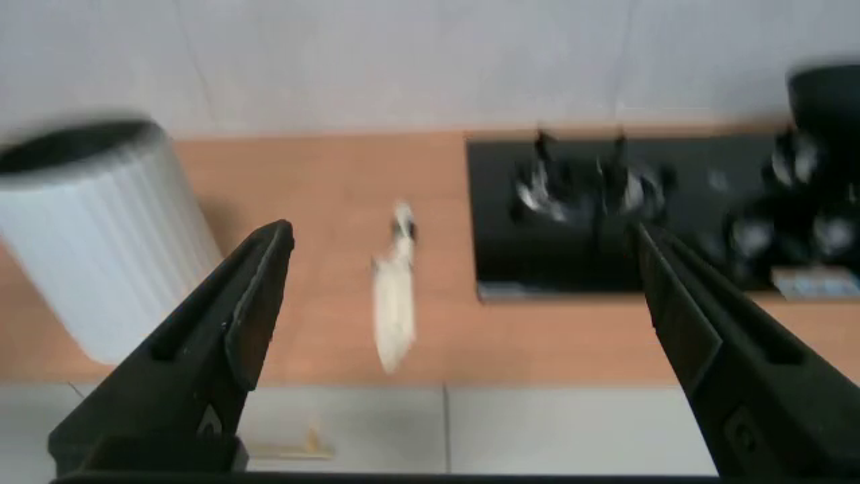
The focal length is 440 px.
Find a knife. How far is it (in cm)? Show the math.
Position in the image: (391, 303)
Edges: (372, 286), (412, 287)
Span in pixels = sqrt((412 - 372)**2 + (287 - 286)**2) = 40 px
Real span ~ 4.6 cm
Depth = focal length * real span / span in pixels = 440 * 4.6 / 40 = 50.6 cm
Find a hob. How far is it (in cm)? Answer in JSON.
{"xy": [605, 217], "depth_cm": 59.9}
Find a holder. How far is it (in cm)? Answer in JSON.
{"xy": [101, 229], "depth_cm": 34.6}
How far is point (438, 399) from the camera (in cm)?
45.8
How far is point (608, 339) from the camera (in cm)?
44.3
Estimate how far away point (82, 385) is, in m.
0.415
